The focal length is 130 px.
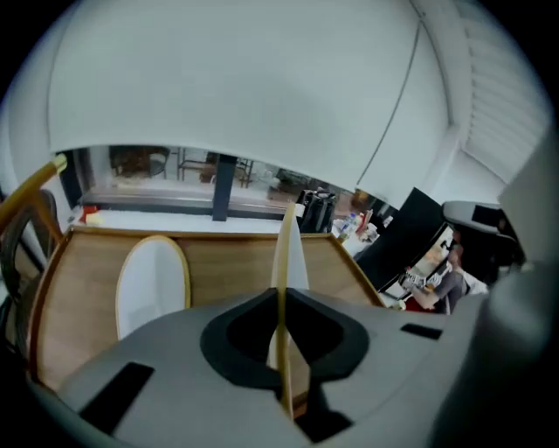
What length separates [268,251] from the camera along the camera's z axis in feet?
0.893

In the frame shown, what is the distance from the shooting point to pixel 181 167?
671 mm

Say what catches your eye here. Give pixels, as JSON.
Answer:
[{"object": "held slipper", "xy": [286, 248]}]

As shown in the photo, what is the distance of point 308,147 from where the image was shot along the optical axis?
565 mm

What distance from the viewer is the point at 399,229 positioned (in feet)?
2.983

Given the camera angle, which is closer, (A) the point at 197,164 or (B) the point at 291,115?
(B) the point at 291,115

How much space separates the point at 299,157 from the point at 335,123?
258 millimetres

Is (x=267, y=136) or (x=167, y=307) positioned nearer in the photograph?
(x=167, y=307)

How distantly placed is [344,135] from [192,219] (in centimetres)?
92.1

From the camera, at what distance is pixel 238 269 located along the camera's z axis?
217mm

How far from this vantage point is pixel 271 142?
493 millimetres

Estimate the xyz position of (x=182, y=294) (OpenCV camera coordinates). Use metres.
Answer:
(-0.137, 0.100, 0.150)

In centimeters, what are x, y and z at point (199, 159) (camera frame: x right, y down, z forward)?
(-47.9, -38.7, 67.6)

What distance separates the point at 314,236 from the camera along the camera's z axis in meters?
0.358

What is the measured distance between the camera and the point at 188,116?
0.318m

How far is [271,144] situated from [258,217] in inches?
18.10

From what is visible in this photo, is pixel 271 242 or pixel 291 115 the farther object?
pixel 291 115

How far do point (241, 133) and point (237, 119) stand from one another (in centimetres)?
5.4
